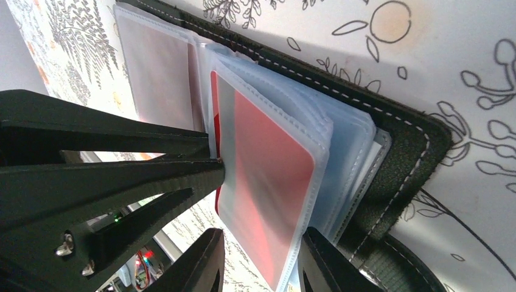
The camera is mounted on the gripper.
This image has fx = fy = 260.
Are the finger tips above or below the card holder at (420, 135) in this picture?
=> below
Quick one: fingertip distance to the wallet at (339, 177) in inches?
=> 1.5 inches
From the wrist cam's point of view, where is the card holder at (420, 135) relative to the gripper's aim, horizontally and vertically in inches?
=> right: 1.5 inches / up: 1.9 inches
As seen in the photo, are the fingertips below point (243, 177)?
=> yes
